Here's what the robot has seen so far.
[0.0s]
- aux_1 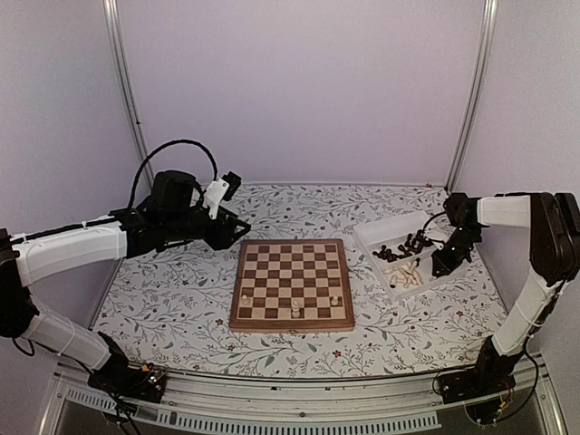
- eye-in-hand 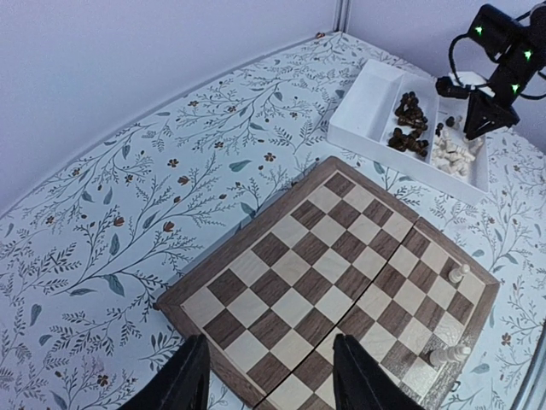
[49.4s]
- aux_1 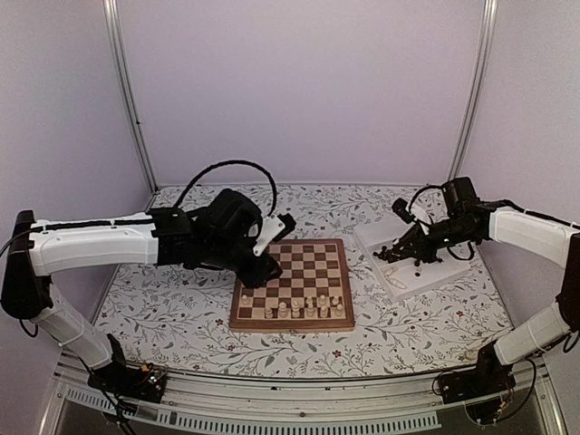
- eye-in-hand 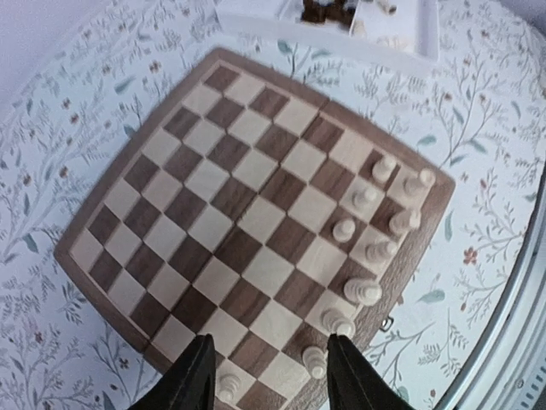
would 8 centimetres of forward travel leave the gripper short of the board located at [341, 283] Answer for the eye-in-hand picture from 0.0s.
Yes
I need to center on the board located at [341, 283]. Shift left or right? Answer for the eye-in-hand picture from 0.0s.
Compared with the jaws, the board located at [341, 283] is off to the right.
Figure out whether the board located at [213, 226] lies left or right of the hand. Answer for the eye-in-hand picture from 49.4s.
Relative to my fingers, the board located at [213, 226] is on my left.
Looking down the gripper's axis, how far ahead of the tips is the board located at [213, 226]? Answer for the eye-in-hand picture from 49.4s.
The axial distance from the jaws to the board located at [213, 226] is 13.9 centimetres.
